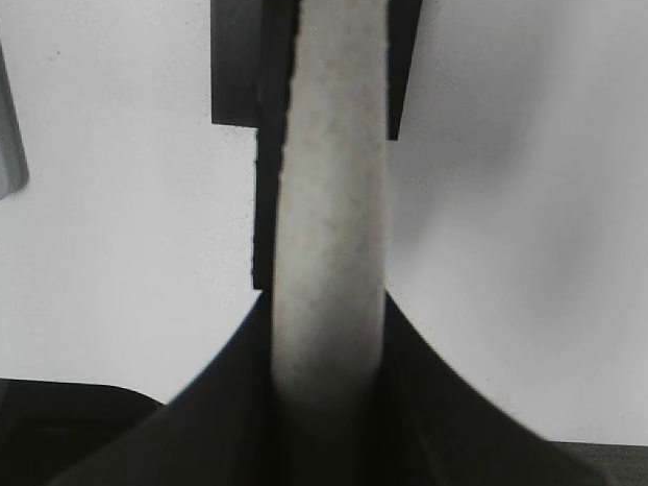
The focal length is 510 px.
From point (599, 20) to the handle located at (332, 201) it is 6.8 in.
Along the camera's viewing axis, the handle located at (332, 201) is 3.2 in out.
The actual distance between point (543, 8) and point (520, 145) is close to 2.2 in.
The vector from point (556, 173) to point (483, 186) has a length of 1.3 in.
